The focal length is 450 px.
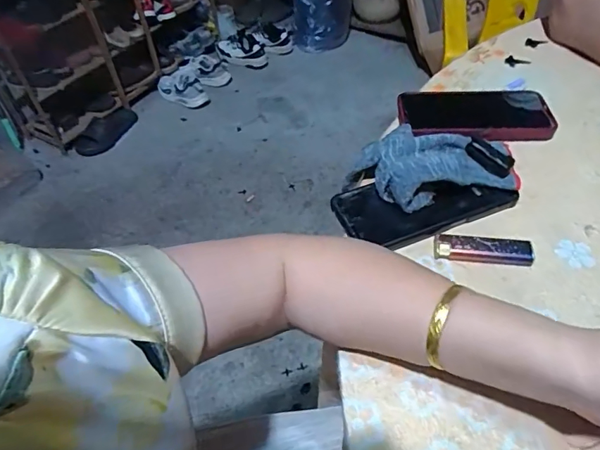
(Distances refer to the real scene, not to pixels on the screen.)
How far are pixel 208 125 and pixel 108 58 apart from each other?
0.49 metres

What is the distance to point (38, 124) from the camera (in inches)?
74.56

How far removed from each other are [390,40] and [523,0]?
4.127ft

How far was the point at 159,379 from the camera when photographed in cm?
22.9

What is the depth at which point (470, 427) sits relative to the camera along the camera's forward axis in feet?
0.98

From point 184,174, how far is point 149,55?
601mm

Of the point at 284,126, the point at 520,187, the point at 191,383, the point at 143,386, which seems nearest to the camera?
the point at 143,386

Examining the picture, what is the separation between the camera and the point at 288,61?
7.500 feet

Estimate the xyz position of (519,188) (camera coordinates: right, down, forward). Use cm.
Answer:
(20.3, -3.4, 41.6)

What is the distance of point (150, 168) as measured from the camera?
189.8 cm

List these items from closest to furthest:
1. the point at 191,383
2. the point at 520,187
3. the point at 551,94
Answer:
the point at 520,187 < the point at 551,94 < the point at 191,383

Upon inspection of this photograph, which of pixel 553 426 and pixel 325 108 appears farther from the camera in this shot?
pixel 325 108

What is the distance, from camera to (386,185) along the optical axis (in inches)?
16.29

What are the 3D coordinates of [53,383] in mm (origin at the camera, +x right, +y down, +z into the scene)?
(-108, 70, 198)

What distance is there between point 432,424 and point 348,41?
2.35 m

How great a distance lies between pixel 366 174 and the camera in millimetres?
459

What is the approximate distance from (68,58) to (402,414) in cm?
203.8

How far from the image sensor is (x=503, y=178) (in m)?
0.42

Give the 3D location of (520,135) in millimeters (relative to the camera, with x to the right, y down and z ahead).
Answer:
(236, -96, 481)

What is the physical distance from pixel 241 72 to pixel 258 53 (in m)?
0.15

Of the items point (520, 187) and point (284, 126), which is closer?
point (520, 187)

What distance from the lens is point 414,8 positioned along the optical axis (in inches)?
92.35

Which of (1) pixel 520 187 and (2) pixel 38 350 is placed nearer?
(2) pixel 38 350
